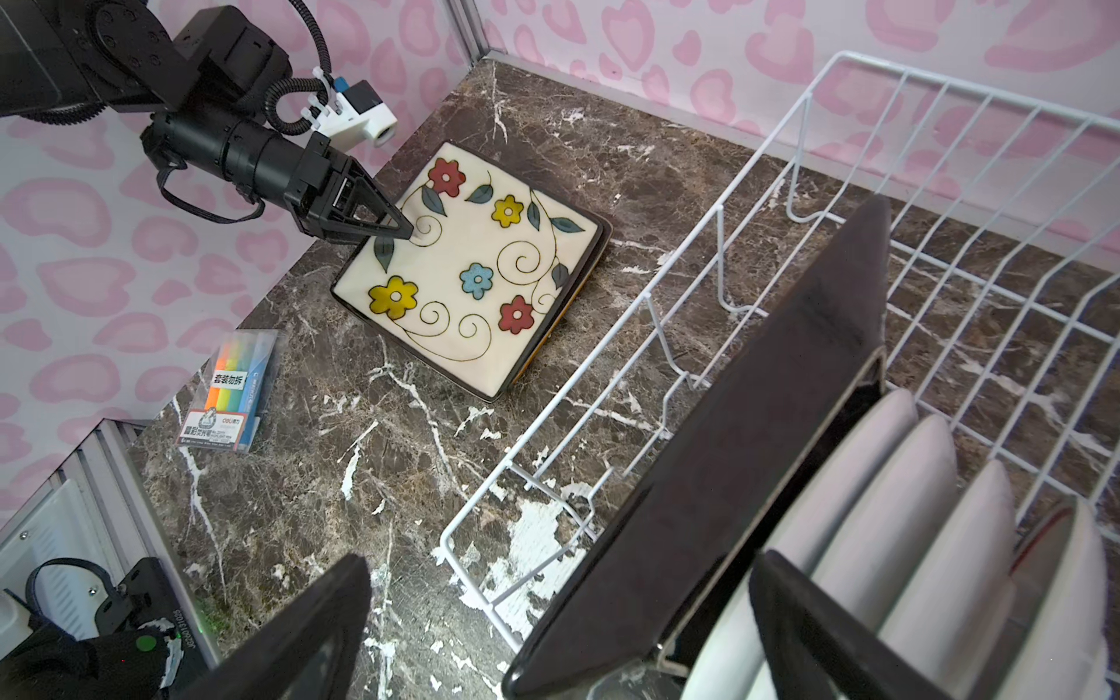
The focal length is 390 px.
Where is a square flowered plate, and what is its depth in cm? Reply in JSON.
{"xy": [468, 290], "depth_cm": 40.9}
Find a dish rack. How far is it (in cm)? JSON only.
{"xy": [966, 373], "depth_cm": 30.6}
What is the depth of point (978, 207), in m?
0.352
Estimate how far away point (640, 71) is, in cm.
48.9
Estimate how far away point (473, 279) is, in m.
0.413
